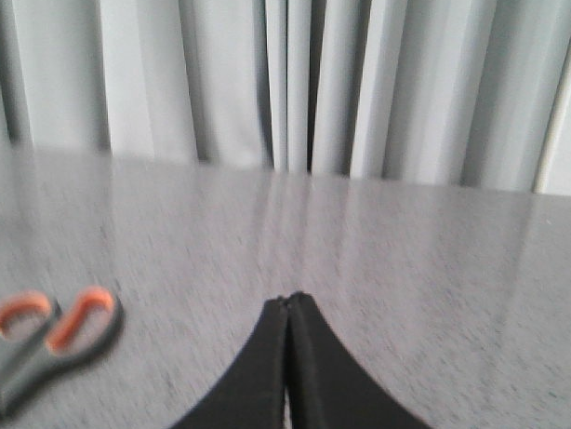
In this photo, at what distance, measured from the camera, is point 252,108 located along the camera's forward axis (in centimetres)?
68.1

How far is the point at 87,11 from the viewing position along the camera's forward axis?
0.64m

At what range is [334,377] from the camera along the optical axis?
3.01 inches

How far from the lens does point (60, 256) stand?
376 mm

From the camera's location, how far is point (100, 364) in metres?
0.26

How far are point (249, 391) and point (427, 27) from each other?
65.5 centimetres

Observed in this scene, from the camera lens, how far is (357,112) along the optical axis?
26.17 inches

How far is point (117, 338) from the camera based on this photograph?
282 mm

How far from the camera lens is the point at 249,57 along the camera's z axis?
654 mm

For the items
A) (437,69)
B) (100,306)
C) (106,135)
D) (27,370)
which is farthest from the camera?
(106,135)

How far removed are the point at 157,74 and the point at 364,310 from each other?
1.528ft

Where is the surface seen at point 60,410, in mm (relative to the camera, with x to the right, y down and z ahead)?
(-110, 96, 228)

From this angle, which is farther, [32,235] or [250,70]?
[250,70]

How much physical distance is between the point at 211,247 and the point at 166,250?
0.04m

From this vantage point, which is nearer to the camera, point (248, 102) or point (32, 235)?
point (32, 235)

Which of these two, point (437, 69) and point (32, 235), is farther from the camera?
point (437, 69)

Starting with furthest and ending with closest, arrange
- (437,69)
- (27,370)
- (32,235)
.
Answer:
(437,69), (32,235), (27,370)

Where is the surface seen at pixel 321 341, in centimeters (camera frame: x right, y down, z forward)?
(0.7, 2.5, 8.9)

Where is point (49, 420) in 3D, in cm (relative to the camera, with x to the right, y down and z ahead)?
(-11.3, 9.8, 22.2)

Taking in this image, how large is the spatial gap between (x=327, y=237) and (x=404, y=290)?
0.11 m

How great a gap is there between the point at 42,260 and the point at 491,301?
353 mm

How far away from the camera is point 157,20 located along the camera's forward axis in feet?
2.01

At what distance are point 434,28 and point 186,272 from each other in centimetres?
49.0
